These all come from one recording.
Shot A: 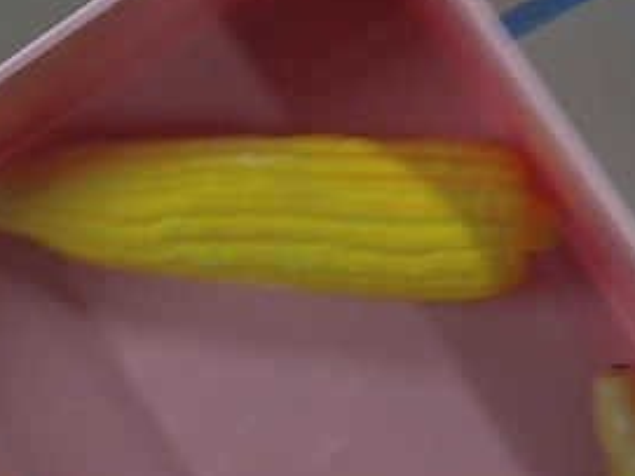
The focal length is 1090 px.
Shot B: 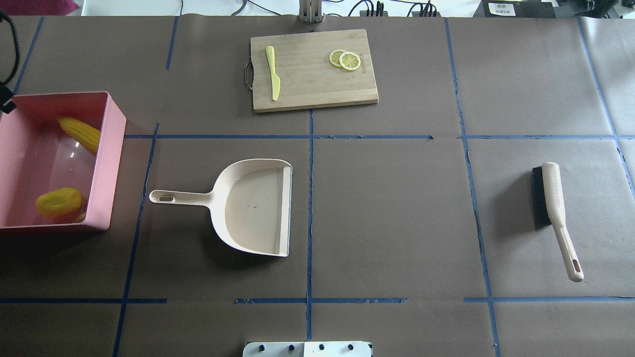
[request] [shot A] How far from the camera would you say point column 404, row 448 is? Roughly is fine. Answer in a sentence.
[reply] Relative to the camera, point column 404, row 448 sits at a depth of 389 millimeters.
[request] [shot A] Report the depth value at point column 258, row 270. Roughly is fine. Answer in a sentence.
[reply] The camera depth at point column 258, row 270 is 359 millimeters.
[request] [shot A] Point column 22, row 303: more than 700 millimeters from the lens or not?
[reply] No
